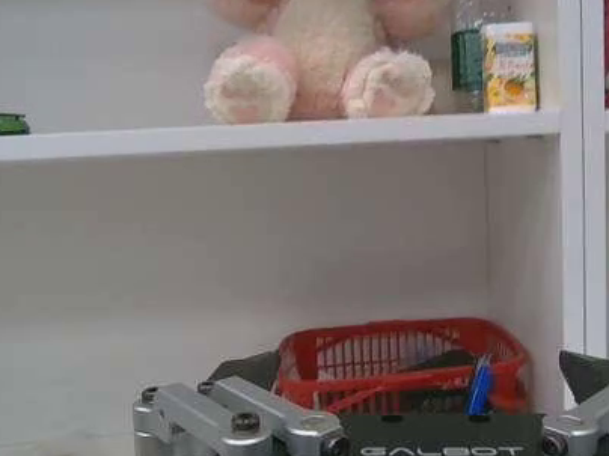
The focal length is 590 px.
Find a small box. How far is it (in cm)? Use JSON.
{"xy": [508, 42], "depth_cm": 51.2}
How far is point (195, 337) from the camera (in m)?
0.70
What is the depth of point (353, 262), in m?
0.71
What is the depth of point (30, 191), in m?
0.67
